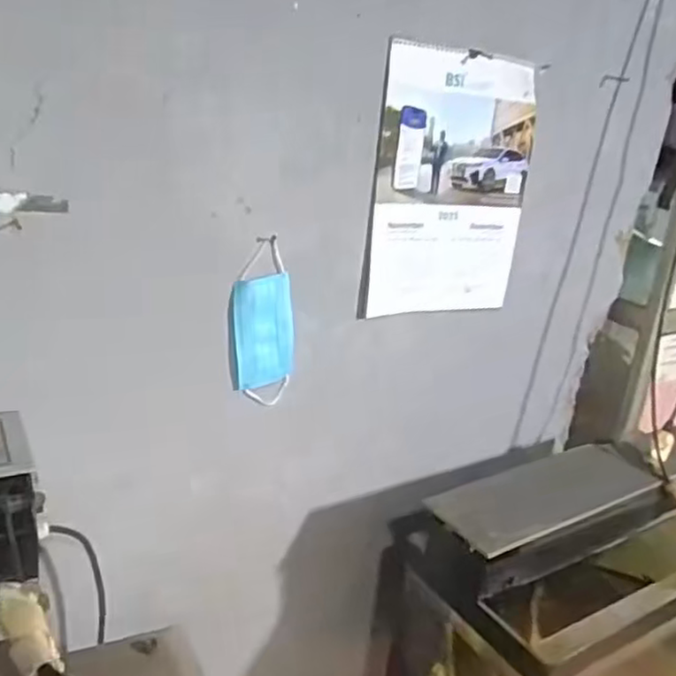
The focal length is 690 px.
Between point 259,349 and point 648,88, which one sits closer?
point 259,349

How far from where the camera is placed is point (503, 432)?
148.3cm

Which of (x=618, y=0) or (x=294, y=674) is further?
(x=294, y=674)

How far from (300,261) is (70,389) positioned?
0.374 m

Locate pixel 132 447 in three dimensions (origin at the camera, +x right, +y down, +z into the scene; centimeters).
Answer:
(-29.6, 15.7, 98.8)

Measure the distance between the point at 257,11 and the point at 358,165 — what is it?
256mm

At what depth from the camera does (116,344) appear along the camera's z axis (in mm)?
945

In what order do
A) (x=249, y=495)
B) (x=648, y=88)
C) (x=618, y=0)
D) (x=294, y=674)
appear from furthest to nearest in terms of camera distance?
(x=294, y=674), (x=648, y=88), (x=618, y=0), (x=249, y=495)

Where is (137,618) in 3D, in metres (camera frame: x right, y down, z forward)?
(-0.293, 0.411, 1.004)

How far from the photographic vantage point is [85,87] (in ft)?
2.670

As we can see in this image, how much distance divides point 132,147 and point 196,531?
1.886 ft

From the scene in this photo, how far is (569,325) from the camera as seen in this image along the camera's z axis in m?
1.470

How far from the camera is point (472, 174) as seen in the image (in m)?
1.147

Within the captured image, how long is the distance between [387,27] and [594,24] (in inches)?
17.68

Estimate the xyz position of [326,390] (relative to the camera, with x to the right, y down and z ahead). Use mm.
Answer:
(-20, 90, 1168)

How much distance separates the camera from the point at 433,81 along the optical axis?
1054 mm

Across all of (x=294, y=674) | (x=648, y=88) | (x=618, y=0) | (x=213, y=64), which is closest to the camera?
(x=213, y=64)

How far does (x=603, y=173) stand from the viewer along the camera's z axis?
135.3cm

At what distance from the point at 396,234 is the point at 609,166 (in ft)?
1.735

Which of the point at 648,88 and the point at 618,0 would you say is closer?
the point at 618,0

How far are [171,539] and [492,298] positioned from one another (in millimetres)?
681

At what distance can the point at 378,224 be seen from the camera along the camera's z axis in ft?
3.607

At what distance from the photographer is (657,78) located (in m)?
1.346
